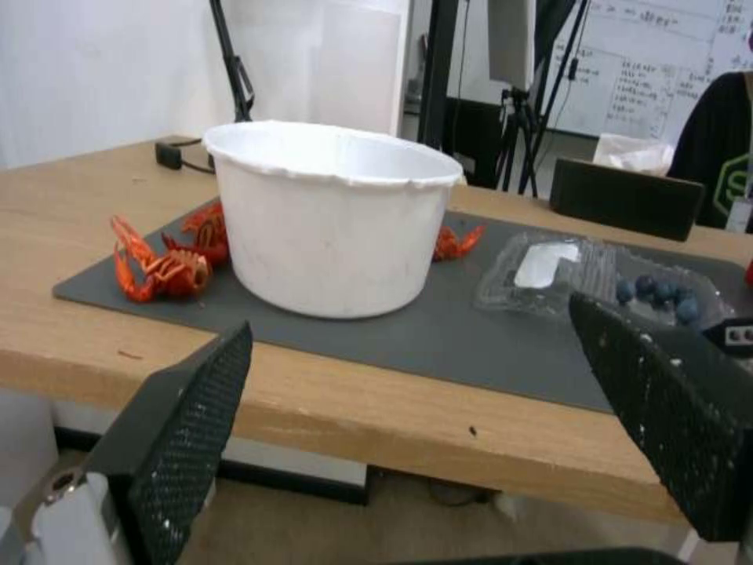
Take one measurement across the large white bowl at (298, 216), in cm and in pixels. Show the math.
Physical size ≈ 17.3 cm
Edge pixels: (222, 204), (434, 239)
Apparent size = √((434 - 222)² + (239 - 204)²) = 215 px
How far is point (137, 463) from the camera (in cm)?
6.6
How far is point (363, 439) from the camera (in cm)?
22.5
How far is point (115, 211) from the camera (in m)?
0.45
